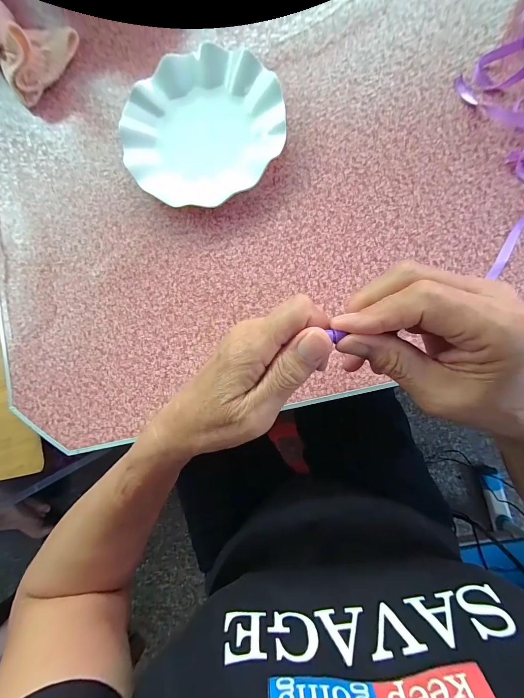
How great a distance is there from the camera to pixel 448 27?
1.064ft

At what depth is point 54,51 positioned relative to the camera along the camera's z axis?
368 mm

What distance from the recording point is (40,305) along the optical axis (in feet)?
1.180

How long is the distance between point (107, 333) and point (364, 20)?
463 millimetres

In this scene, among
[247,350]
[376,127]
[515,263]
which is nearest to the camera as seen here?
[247,350]

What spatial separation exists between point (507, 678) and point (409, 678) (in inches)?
1.82

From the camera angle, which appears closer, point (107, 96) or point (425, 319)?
point (425, 319)

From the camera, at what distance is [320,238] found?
32.4 cm

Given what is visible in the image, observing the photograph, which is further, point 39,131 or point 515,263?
point 39,131

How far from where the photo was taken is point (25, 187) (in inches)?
14.76

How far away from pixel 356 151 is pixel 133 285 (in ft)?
0.963

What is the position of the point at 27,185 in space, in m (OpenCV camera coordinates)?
(-0.297, -0.207, 0.375)

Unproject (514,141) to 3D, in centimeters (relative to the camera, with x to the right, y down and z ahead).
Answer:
(26.1, -21.4, 30.4)

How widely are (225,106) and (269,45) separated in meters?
0.093

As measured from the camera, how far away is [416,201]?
314 mm

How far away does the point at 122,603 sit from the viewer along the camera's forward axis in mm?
251

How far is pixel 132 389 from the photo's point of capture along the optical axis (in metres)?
0.340

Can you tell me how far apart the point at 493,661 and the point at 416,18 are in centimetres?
56.1

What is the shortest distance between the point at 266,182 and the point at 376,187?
12.1cm

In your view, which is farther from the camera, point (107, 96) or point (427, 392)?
point (107, 96)

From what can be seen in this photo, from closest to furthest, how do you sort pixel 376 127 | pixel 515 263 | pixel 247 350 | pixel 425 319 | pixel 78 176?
1. pixel 425 319
2. pixel 247 350
3. pixel 515 263
4. pixel 376 127
5. pixel 78 176

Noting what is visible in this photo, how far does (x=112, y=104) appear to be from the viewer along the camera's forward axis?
370 millimetres

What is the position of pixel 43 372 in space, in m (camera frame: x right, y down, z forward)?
(-0.262, 0.028, 0.354)
